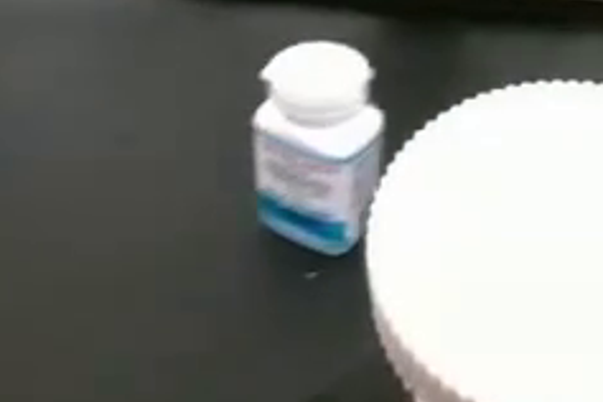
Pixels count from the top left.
The white cap at column 581, row 253 and the white bottle at column 321, row 125: distance?
Answer:
291 millimeters.
How wide should I open the fingers to get around the white bottle at column 321, row 125?
Answer:
53 millimeters.
Can you tell me whether the white cap at column 581, row 253 or the white bottle at column 321, row 125 is closer to the camera?
Answer:
The white cap.
